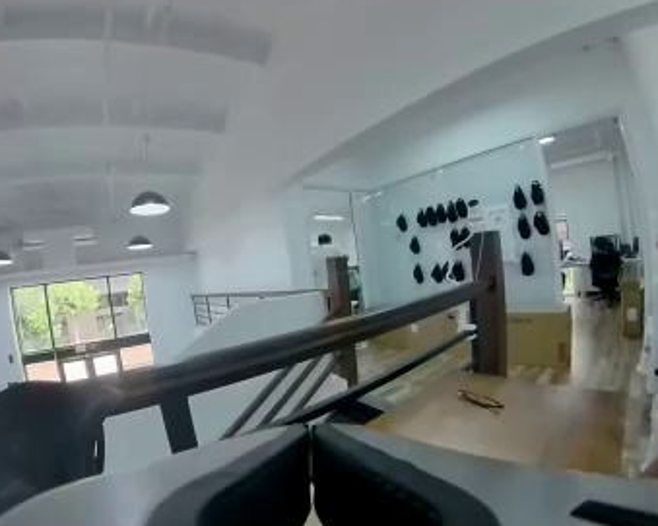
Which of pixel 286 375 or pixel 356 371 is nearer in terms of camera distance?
pixel 286 375

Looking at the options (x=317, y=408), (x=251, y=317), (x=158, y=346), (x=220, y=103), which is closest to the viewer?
(x=317, y=408)

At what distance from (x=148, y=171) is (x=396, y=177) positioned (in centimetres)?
412.3

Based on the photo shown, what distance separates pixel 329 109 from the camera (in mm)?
2408

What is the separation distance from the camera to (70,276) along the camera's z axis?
4366mm

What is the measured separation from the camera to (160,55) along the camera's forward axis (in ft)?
8.186

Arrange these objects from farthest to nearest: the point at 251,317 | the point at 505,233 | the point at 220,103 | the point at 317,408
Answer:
the point at 220,103, the point at 505,233, the point at 251,317, the point at 317,408

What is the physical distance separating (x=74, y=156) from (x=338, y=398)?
5214 mm

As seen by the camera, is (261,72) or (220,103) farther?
(220,103)

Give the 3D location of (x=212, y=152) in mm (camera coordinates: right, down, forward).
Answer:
(-1903, -1867, 4523)

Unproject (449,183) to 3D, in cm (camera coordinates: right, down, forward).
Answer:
(154.3, -102.7, 361.9)

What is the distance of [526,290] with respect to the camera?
2.976 m

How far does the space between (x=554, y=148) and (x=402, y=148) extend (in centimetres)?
351.1

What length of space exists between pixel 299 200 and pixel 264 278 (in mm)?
1154

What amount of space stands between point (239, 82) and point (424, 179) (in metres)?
2.722

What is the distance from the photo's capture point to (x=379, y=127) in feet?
6.997

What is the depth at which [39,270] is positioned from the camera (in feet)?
13.070

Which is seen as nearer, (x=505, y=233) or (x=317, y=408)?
(x=317, y=408)

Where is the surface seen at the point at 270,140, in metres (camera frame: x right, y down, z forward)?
(-0.639, -1.389, 3.157)

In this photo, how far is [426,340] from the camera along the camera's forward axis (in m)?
3.644

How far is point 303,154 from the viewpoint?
9.028ft

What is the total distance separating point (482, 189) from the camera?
3.283 meters

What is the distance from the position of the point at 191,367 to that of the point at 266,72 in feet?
11.527
